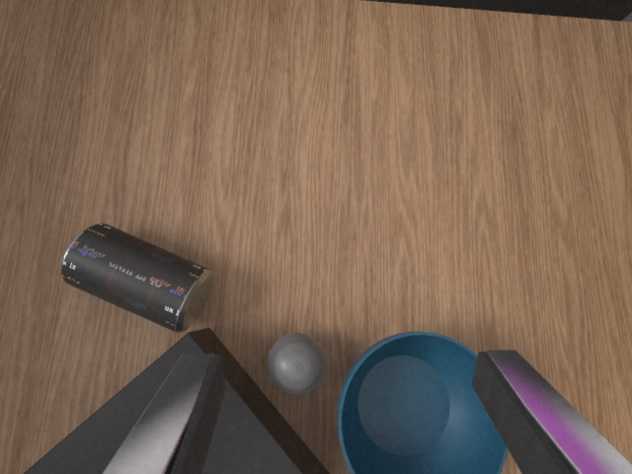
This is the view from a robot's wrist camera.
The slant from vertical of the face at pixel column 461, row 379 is 34°.
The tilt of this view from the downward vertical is 12°.
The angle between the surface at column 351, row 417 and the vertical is 37°.
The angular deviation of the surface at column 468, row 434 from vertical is 32°.
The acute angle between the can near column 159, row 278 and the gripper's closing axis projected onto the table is 24°.
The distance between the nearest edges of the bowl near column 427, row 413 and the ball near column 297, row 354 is 2.0cm.
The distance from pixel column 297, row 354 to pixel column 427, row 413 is 15.5cm.
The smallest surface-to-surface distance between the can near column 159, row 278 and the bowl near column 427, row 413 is 15.4cm.
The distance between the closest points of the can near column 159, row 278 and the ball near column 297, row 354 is 8.2cm.
